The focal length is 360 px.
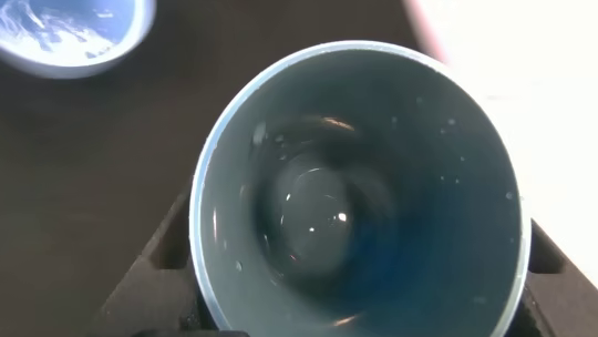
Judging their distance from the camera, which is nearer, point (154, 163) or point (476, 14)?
point (154, 163)

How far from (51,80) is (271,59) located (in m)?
0.180

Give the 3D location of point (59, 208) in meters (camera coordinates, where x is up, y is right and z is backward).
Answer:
(-0.029, -0.170, -0.262)

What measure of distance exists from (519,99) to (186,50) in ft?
1.364

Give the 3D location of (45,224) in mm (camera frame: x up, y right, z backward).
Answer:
(-39, -177, -258)

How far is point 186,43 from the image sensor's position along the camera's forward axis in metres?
0.308

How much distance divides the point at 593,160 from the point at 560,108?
0.263ft

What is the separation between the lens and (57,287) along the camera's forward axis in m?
0.261

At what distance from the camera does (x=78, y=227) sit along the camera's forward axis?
0.269 metres

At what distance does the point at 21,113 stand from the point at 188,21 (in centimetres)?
14.1

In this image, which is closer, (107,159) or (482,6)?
(107,159)

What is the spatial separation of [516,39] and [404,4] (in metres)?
0.151

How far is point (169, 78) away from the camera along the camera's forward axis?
0.302 metres

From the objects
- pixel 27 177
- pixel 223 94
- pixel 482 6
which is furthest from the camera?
pixel 482 6

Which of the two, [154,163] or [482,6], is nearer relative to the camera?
[154,163]

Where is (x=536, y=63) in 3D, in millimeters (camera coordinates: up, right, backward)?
(135, 307, -448)

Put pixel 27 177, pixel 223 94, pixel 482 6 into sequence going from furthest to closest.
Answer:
pixel 482 6, pixel 223 94, pixel 27 177

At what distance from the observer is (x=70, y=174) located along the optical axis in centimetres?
26.6

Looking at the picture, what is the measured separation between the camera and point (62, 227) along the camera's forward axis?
263mm

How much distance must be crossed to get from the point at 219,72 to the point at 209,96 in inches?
0.95

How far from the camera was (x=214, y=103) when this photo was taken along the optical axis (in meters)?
0.323

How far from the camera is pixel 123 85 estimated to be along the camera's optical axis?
0.930ft

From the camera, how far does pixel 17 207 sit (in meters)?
0.249
